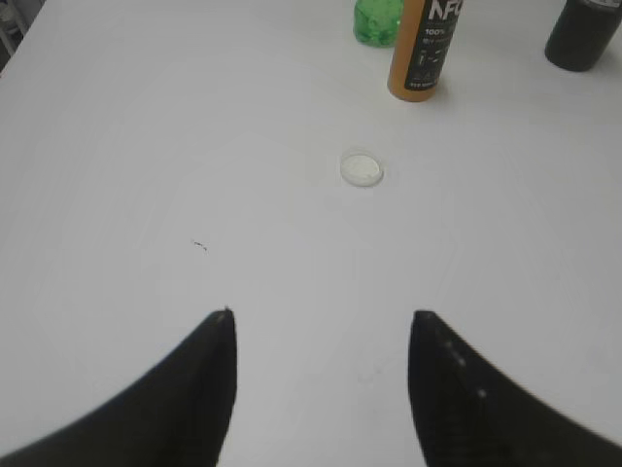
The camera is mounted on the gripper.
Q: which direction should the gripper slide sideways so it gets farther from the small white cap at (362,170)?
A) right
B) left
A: B
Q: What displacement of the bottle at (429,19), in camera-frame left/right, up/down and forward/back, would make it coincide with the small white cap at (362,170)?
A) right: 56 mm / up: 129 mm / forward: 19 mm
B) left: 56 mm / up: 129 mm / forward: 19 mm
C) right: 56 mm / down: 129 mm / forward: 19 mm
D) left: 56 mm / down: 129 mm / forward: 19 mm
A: D
